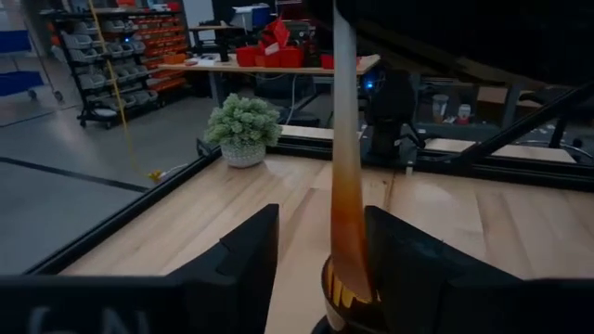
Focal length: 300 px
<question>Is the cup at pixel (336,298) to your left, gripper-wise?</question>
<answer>no</answer>
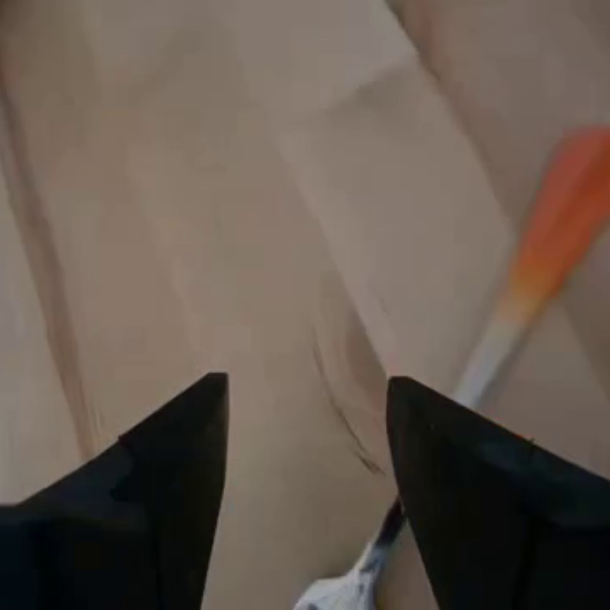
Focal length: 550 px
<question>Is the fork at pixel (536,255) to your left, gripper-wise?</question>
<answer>no</answer>
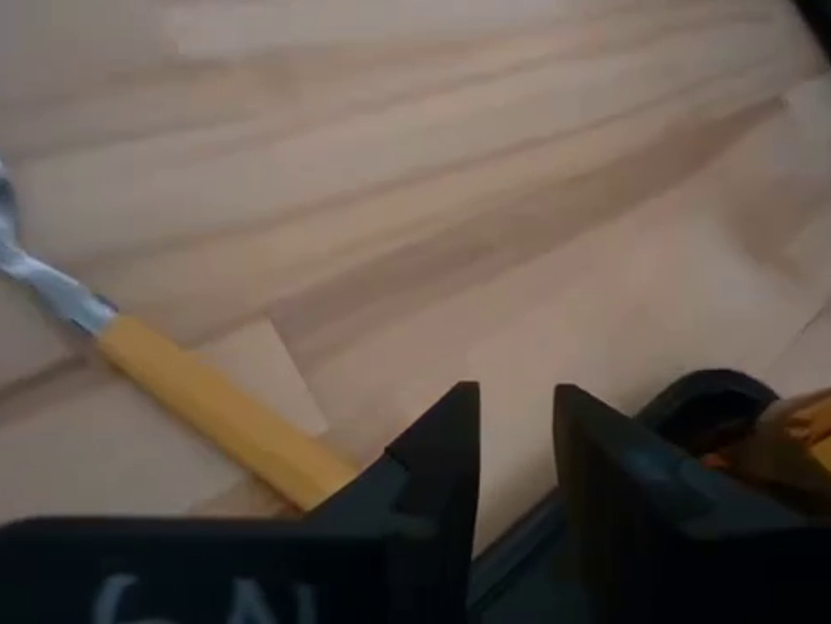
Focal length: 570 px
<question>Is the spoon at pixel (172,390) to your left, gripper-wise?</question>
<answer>yes</answer>
